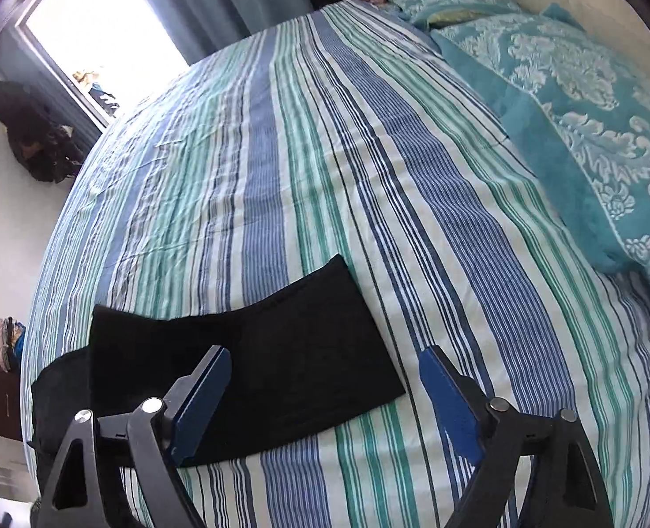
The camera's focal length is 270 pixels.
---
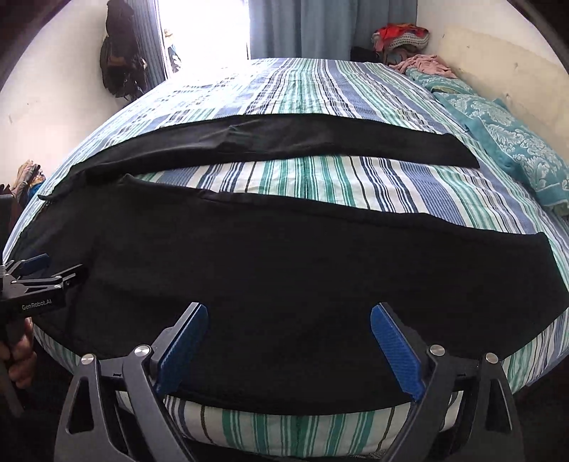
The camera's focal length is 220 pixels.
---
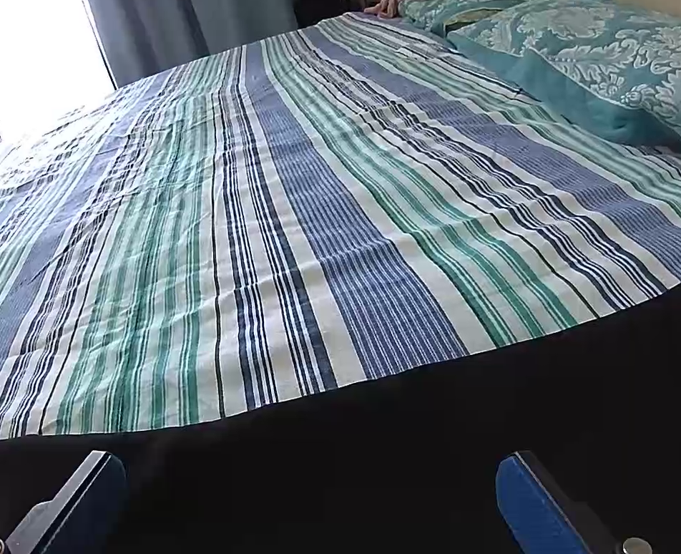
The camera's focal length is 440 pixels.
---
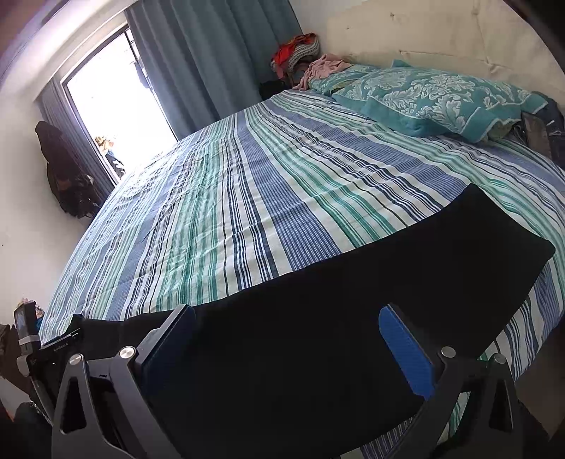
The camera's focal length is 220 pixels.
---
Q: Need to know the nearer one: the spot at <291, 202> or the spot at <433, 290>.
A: spot at <433, 290>
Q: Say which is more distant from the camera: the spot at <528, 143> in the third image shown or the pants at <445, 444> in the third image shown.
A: spot at <528, 143> in the third image shown
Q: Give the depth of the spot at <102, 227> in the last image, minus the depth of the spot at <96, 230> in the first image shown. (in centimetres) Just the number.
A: 20.6
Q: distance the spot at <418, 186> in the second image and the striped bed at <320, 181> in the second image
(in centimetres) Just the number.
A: 12.6
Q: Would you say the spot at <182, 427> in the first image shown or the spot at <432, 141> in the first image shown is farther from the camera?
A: spot at <432, 141> in the first image shown
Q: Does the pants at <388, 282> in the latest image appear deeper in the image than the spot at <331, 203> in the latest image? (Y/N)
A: N.
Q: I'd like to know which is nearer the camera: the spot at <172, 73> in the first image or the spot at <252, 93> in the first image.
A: spot at <252, 93> in the first image
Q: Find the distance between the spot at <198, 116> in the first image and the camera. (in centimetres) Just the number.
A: 52.8
